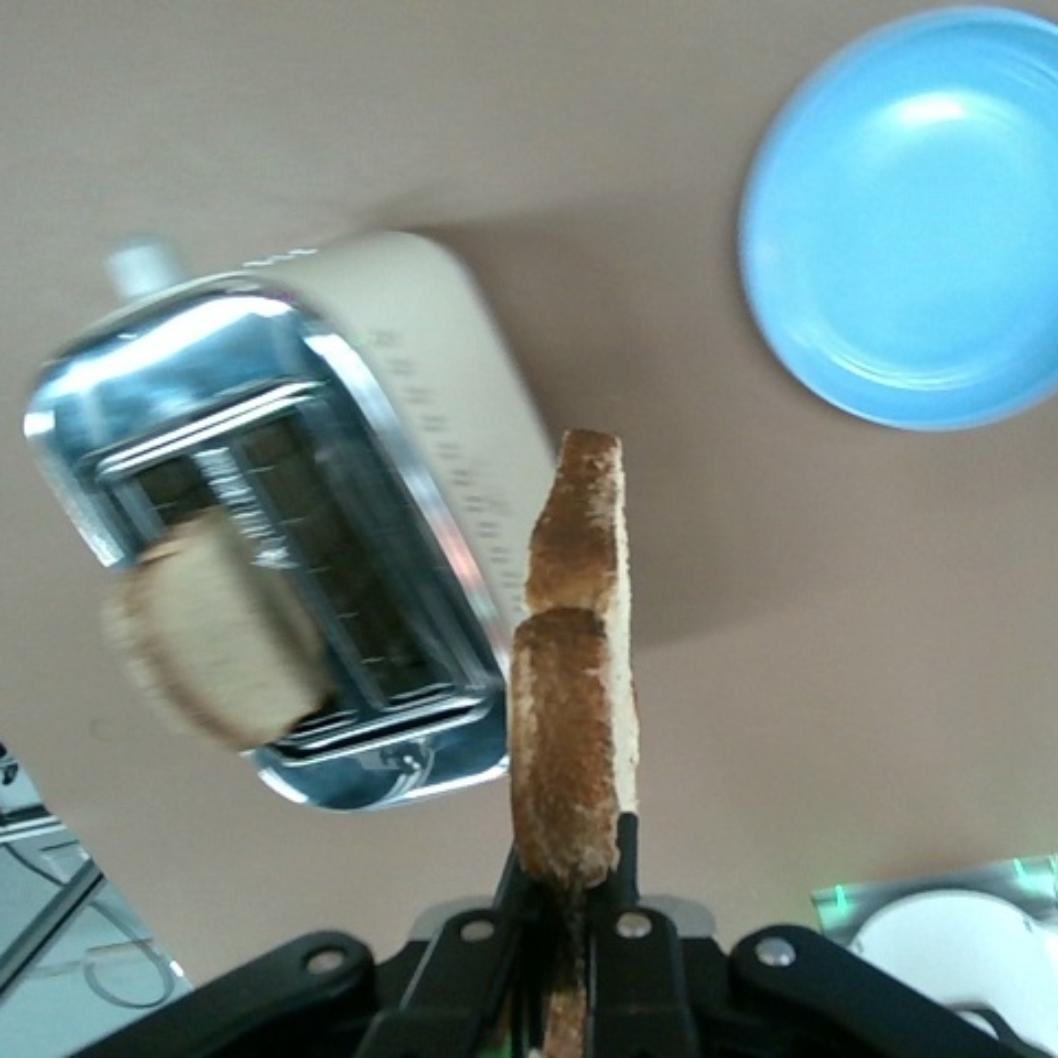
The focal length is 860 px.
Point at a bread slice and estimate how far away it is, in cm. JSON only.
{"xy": [212, 629], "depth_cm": 35.4}
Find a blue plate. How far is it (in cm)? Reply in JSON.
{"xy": [951, 221], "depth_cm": 43.6}
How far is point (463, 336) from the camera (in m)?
0.426
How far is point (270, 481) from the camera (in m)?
0.348
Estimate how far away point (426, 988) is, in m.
0.101
